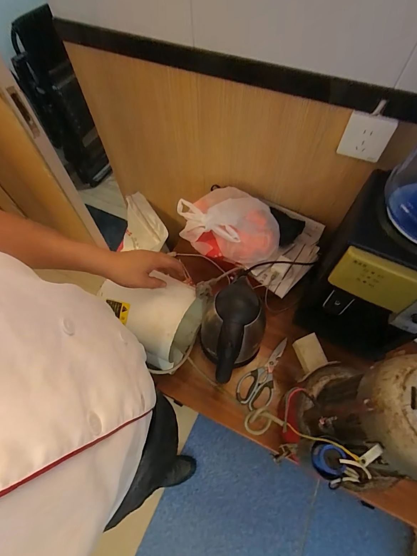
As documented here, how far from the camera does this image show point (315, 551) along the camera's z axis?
112.3 cm

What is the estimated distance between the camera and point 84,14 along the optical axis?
662 mm

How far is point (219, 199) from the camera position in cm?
72.9

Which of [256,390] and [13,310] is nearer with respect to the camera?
[13,310]

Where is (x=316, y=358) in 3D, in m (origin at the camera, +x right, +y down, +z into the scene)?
(0.230, 0.170, 0.600)

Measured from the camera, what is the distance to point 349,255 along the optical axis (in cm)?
50.3

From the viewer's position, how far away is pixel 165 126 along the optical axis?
33.04 inches

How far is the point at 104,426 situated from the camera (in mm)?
268

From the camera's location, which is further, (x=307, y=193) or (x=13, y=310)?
(x=307, y=193)

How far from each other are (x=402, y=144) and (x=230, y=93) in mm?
378

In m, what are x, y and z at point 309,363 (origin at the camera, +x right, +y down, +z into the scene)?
(0.212, 0.179, 0.593)

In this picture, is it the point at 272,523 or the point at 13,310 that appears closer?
the point at 13,310

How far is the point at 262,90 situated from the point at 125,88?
39.5 cm

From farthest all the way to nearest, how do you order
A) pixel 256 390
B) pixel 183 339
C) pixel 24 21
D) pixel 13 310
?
pixel 24 21
pixel 183 339
pixel 256 390
pixel 13 310

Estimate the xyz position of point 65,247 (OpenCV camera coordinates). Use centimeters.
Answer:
(-24.5, -5.3, 48.2)

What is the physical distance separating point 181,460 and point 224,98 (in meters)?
1.357

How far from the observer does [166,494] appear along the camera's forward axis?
120.5cm

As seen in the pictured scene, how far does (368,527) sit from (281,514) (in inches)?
13.79

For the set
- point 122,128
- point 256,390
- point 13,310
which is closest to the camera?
point 13,310

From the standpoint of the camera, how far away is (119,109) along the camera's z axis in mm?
842

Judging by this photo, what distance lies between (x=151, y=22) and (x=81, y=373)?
2.181 feet

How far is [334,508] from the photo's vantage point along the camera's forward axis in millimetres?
1205

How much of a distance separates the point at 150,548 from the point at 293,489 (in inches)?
24.75
